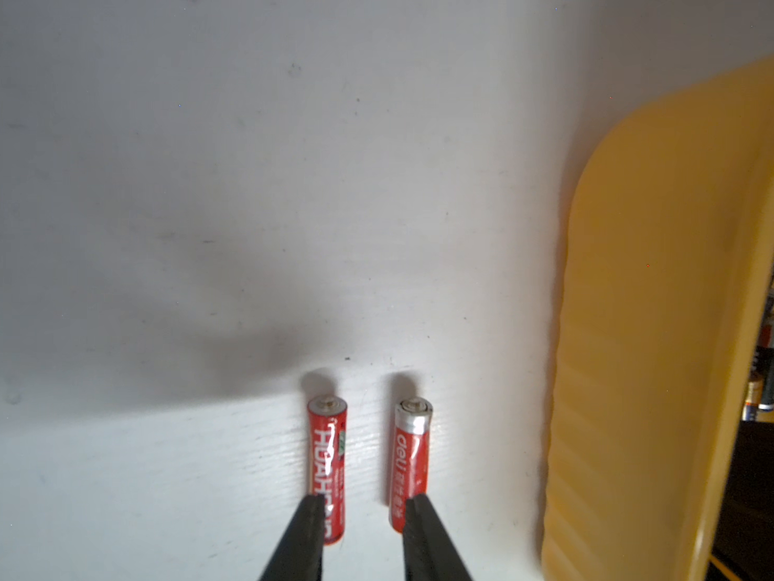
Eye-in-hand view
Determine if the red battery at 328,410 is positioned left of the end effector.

yes

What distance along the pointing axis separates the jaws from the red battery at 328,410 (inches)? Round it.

1 in in the pointing direction.

